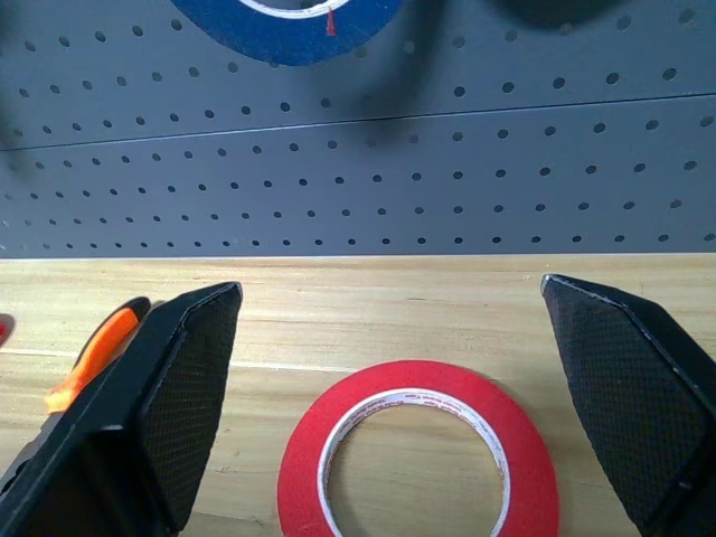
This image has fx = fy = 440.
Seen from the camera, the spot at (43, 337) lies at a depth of 30.3cm.
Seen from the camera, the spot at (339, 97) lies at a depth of 24.5cm.
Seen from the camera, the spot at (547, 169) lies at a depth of 25.5cm.
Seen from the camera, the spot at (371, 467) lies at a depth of 19.6cm.
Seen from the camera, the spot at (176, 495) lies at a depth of 6.7cm.
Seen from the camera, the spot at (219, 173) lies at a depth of 29.1cm.
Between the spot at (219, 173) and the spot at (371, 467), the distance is 20.3cm.
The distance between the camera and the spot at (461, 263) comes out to 28.5cm.
